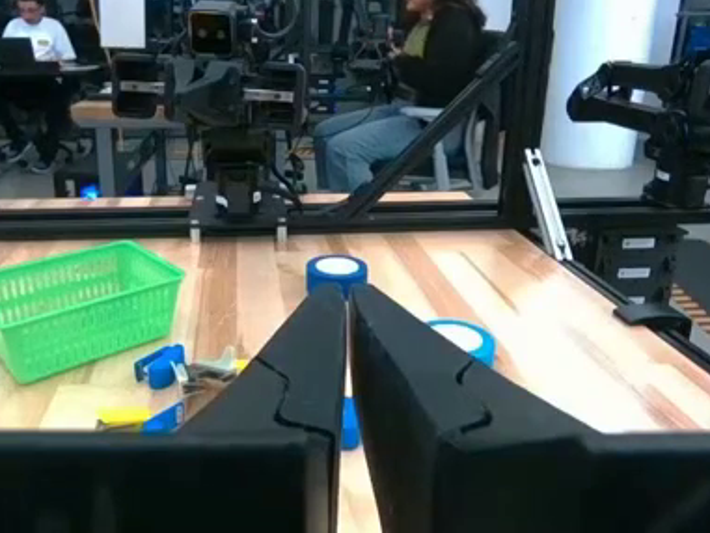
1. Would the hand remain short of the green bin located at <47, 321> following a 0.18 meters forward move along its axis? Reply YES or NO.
YES.
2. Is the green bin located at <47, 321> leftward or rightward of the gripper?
Left.
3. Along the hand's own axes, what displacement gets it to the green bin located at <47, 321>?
Left: 0.187 meters, down: 0.172 meters and forward: 0.280 meters.
